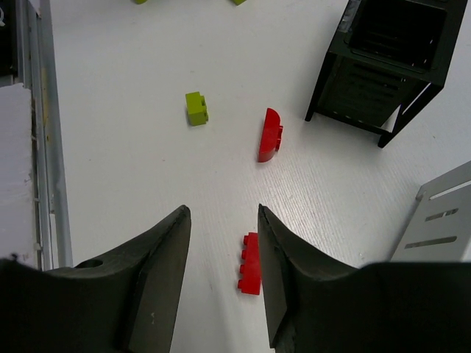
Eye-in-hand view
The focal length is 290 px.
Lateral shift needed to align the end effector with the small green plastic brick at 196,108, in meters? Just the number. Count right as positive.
-0.045
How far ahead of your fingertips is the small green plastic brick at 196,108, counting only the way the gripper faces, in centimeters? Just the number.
22.4
